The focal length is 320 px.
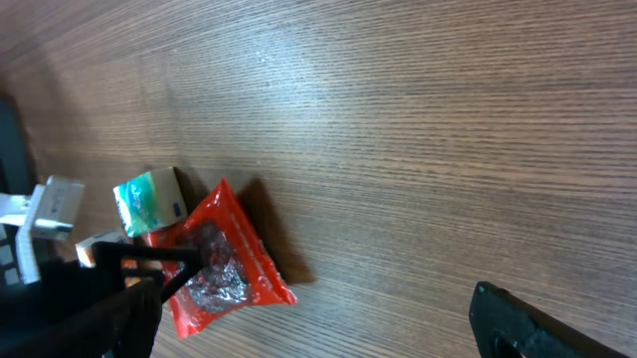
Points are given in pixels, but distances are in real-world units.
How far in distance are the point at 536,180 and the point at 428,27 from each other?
99 mm

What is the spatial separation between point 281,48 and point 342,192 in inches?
4.25

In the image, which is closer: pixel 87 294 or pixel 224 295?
pixel 87 294

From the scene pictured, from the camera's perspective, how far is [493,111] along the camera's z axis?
0.554ft

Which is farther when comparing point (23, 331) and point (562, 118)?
point (23, 331)

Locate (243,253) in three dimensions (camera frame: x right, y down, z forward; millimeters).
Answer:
(-55, 57, 245)

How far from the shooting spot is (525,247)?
0.175m

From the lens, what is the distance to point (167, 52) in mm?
276

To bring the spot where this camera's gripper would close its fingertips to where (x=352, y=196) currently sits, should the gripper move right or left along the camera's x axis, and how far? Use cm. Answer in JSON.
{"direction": "right", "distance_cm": 2.6}

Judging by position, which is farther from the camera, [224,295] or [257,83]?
[224,295]

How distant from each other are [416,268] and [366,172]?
70 millimetres

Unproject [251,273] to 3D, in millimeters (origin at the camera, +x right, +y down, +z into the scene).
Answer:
(-48, 72, 243)

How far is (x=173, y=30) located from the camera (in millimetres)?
267

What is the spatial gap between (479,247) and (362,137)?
9.5cm

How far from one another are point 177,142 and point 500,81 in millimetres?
257

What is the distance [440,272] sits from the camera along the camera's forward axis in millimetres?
202

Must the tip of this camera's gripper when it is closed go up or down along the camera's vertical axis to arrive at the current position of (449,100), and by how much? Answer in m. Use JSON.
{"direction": "up", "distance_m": 0.078}

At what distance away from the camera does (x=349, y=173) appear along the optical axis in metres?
0.217

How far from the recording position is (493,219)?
180mm

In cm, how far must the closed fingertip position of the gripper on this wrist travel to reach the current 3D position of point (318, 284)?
16.4

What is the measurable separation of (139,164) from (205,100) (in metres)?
0.121

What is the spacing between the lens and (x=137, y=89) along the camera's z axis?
1.003 ft

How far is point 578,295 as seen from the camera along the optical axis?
6.61 inches

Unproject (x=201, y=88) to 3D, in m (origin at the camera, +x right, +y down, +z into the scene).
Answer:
(-0.094, -0.074, 0.265)

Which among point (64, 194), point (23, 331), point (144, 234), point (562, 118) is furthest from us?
point (144, 234)

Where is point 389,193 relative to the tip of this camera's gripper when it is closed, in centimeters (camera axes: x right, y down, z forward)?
(4.8, -2.5, 11.2)

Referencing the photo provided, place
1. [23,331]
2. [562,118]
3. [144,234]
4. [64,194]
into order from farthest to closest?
[144,234], [64,194], [23,331], [562,118]
